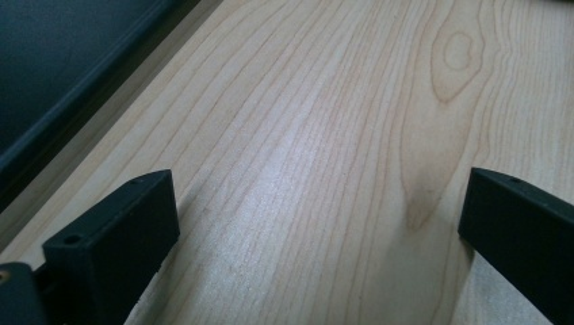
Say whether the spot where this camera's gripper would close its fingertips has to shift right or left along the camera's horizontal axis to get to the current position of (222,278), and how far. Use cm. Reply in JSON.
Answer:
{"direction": "left", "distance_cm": 3.2}

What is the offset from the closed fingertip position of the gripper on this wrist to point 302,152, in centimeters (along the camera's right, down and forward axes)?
(-0.3, -1.2, 1.2)

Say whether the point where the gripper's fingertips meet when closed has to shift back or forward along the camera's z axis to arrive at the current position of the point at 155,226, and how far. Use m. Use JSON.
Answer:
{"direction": "back", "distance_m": 0.038}

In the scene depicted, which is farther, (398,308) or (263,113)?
(263,113)

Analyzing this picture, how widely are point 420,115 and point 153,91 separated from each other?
126mm

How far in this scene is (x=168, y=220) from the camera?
83 mm

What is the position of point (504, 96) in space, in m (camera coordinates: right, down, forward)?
(0.102, -0.031, 0.137)

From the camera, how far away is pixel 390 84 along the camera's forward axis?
0.466 feet

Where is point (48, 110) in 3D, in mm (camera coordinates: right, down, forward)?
(-109, -24, 133)

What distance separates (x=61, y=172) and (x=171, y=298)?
0.078 metres

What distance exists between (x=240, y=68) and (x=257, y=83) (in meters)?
0.013

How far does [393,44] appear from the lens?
6.06 inches

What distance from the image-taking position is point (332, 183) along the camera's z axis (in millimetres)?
119

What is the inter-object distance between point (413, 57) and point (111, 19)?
0.538ft

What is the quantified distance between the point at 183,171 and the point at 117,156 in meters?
0.034

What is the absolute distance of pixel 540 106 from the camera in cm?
13.5

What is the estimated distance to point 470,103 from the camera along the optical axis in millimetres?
137

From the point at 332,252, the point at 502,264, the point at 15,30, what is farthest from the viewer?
the point at 15,30

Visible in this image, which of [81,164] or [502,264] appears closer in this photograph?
[502,264]

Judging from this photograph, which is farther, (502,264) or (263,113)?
(263,113)

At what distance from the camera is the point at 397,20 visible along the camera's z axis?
0.162 m

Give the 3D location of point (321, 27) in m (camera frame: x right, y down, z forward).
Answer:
(0.019, -0.073, 0.159)

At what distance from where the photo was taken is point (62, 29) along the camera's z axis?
157 millimetres

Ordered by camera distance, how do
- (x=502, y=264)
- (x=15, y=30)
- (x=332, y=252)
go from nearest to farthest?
(x=502, y=264) → (x=332, y=252) → (x=15, y=30)

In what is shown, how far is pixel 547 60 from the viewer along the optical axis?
0.484ft

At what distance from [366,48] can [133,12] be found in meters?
0.130

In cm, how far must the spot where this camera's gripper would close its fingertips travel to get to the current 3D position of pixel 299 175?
0.9
